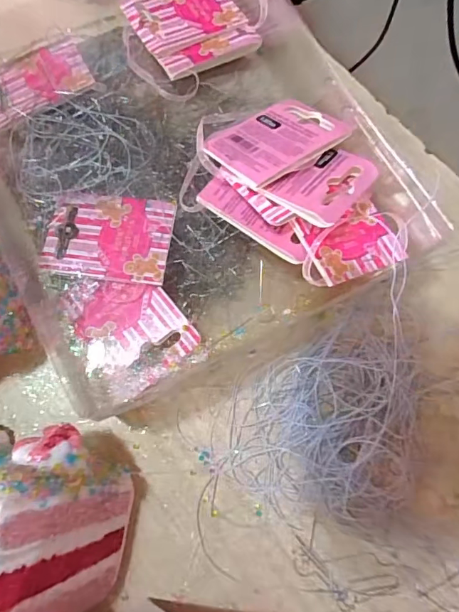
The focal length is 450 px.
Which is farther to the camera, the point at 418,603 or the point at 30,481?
the point at 418,603

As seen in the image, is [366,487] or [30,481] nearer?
[30,481]

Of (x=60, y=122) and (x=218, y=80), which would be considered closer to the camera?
(x=60, y=122)

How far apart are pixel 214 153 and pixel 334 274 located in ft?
0.264

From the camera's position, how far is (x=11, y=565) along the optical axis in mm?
125

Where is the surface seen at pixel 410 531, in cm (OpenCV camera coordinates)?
(7.8, 9.9, 21.4)

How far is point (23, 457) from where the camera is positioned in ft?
0.527

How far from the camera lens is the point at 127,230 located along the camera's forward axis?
21.0 centimetres

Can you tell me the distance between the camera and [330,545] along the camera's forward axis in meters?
0.211

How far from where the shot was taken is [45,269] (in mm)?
201

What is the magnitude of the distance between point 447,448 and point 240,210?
0.483 ft

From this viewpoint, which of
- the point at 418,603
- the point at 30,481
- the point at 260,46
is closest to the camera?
the point at 30,481

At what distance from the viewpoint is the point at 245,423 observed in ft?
0.713

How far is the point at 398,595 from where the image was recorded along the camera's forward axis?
0.210m

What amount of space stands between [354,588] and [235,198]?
0.597 feet

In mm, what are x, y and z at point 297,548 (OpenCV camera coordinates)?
(28, 106, 208)

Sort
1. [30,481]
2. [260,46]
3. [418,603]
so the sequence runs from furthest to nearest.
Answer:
[260,46], [418,603], [30,481]

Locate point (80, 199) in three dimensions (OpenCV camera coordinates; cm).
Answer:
(-7.5, -5.4, 21.6)

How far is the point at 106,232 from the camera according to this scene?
0.210 meters

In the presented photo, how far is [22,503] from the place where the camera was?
5.08 inches

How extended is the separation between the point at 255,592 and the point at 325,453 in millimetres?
68

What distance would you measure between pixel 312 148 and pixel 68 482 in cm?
17.0

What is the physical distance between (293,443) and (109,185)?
15.1cm
